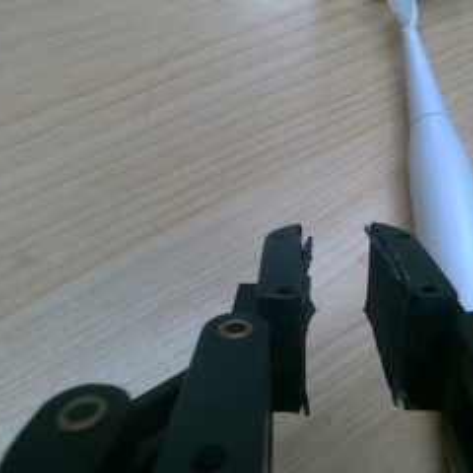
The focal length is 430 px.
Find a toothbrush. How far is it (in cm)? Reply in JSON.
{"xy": [450, 219], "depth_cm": 14.5}
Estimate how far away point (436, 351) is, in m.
0.076
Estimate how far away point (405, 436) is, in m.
0.135
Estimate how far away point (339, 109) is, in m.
0.189
